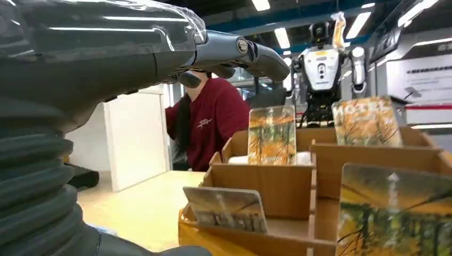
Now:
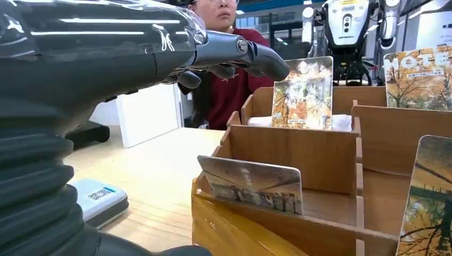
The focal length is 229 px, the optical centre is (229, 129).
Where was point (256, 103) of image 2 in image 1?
[234, 144]
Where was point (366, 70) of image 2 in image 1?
hidden
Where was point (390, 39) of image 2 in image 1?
[361, 84]
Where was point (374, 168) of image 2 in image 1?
[334, 196]
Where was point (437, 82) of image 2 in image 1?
[371, 124]
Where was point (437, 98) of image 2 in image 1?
[373, 136]
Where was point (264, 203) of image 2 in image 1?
[237, 225]
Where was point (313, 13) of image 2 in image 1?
[291, 62]
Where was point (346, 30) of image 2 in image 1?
[321, 77]
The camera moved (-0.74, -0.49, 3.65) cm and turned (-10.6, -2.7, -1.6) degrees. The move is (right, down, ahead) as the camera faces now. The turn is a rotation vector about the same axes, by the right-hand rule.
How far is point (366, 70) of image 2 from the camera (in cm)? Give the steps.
In image 1: hidden, so can't triangulate
Depth ~ 172.4 cm
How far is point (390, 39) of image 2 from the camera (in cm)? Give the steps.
In image 1: (361, 84)
Lens distortion: small
With the camera's turn undone = (361, 84) rotated by (10.6, 2.7, 1.6) degrees = (386, 40)
Shift in x = 386 - 390 = -4 px, too small to triangulate
Depth ~ 160.3 cm
